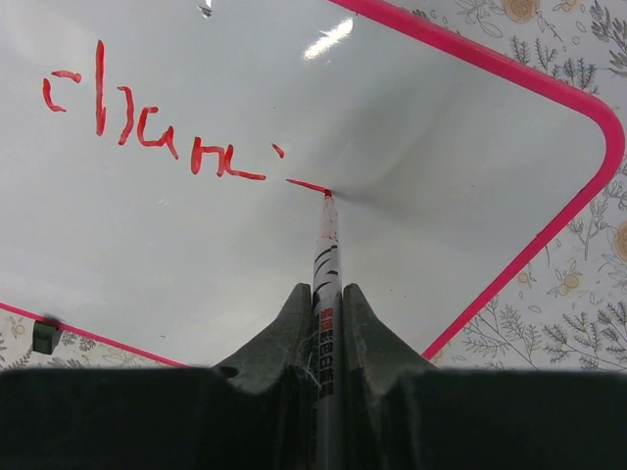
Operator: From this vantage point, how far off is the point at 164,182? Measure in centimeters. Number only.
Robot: 20.7
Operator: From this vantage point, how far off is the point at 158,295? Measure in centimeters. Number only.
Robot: 27.4
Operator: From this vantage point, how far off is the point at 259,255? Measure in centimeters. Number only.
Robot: 22.7
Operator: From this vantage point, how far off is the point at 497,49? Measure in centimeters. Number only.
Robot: 34.0
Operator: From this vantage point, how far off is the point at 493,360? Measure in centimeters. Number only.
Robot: 35.5
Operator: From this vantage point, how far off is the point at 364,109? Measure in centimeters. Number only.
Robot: 16.4
